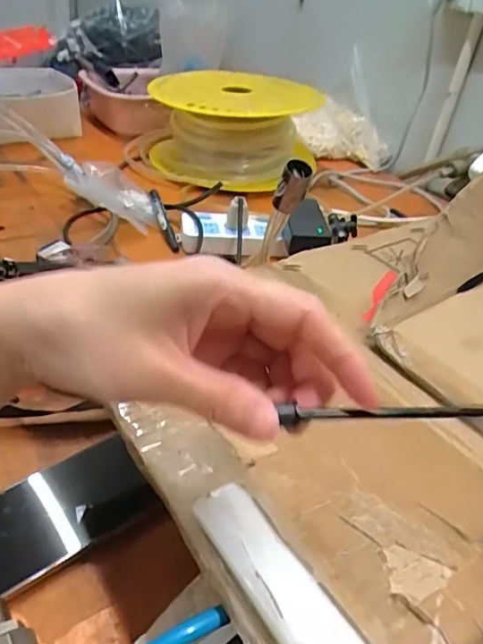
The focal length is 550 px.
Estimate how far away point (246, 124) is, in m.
0.853
